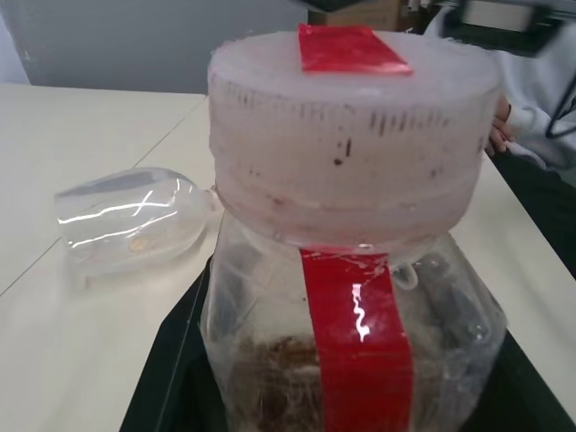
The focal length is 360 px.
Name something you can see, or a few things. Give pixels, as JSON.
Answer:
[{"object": "red strip", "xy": [355, 336]}, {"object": "wine glass", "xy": [133, 218]}]

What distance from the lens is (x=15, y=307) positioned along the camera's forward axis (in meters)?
0.234

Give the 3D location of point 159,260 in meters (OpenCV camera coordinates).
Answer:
(-0.090, 0.031, 0.251)

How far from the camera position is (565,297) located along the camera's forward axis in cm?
24.7

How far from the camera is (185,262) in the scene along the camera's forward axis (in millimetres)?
267

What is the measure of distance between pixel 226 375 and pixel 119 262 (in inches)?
7.98

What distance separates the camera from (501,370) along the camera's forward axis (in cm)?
6.3

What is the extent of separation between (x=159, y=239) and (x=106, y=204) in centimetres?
4.0

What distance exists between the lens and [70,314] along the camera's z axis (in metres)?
0.229

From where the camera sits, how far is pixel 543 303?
0.242 metres

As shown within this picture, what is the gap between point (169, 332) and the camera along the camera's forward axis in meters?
0.066

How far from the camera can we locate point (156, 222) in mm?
237

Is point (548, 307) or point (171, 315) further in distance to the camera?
point (548, 307)

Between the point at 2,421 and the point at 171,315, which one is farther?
the point at 2,421

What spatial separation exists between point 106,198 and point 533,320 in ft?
0.945

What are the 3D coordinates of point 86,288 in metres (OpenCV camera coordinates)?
(-0.140, 0.051, 0.247)

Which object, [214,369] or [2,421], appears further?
[2,421]

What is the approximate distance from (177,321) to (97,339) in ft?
0.603
